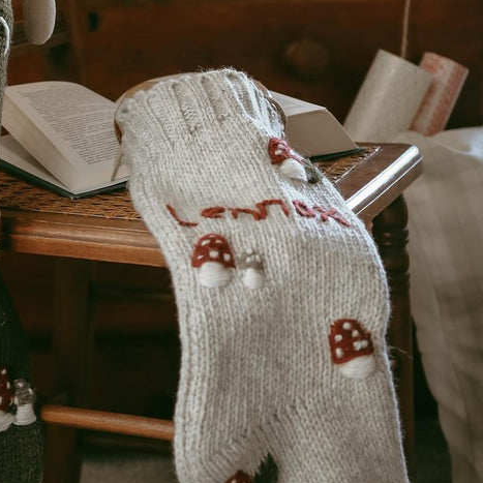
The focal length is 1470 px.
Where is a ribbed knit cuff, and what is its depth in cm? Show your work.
Pixel: (194, 111)
Opposite edges: (118, 121), (269, 100)
Apparent span = sqrt((269 - 118)**2 + (121 - 100)**2) = 152 px
Physical span ~ 12.5 cm
Depth = focal length * physical span / apparent span = 1470 * 12.5 / 152 = 120.9 cm
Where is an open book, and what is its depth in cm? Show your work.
Pixel: (90, 140)
Opposite edges: (0, 140), (344, 130)
Apparent span = sqrt((344 - 0)**2 + (140 - 130)**2) = 344 px
Physical span ~ 30.7 cm
Depth = focal length * physical span / apparent span = 1470 * 30.7 / 344 = 131.2 cm
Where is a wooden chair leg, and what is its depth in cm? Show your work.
Pixel: (399, 307)
Opposite edges: (391, 204), (410, 466)
Apparent span = sqrt((410 - 391)**2 + (466 - 204)**2) = 263 px
Physical span ~ 24.0 cm
Depth = focal length * physical span / apparent span = 1470 * 24.0 / 263 = 134.1 cm
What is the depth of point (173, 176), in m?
1.166
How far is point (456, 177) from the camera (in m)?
1.566
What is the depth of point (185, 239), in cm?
111.2
